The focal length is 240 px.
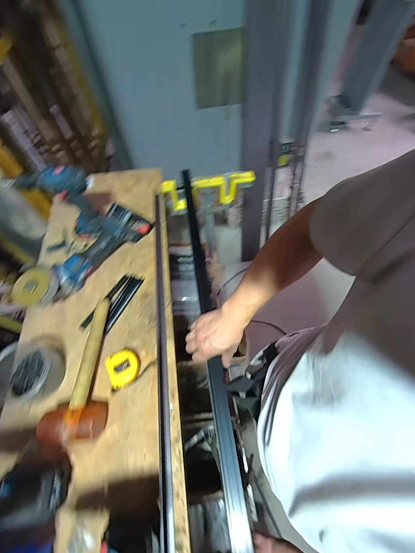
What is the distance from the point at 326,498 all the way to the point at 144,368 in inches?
15.65

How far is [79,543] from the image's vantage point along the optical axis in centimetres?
40.1

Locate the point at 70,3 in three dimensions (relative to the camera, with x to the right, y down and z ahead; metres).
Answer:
(-0.767, -1.528, 1.320)

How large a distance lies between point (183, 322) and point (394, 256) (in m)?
1.12

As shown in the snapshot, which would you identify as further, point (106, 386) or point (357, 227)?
point (106, 386)

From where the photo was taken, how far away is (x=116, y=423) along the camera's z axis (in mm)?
496

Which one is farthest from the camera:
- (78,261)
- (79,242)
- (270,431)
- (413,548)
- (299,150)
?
(299,150)

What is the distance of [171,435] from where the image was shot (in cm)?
46.8

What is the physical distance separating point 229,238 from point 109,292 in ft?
4.72

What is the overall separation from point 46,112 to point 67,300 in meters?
1.51

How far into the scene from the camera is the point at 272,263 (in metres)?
0.41

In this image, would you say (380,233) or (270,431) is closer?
(380,233)

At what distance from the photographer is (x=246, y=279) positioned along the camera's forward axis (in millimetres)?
448

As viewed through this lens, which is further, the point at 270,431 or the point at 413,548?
the point at 270,431

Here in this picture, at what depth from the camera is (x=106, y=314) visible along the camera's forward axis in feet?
1.87

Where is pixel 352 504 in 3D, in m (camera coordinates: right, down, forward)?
(0.132, 0.206, 0.214)

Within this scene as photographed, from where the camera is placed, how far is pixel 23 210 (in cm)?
67.1

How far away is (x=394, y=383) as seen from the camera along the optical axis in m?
0.18

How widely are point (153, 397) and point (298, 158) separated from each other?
1.91m

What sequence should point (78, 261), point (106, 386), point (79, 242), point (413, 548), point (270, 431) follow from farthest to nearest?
point (79, 242) > point (78, 261) > point (106, 386) > point (270, 431) > point (413, 548)

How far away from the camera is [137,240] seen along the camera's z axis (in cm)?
70.6

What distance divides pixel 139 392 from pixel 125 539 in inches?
8.48

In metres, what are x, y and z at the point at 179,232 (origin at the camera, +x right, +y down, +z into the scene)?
(-0.214, -0.339, 1.823)
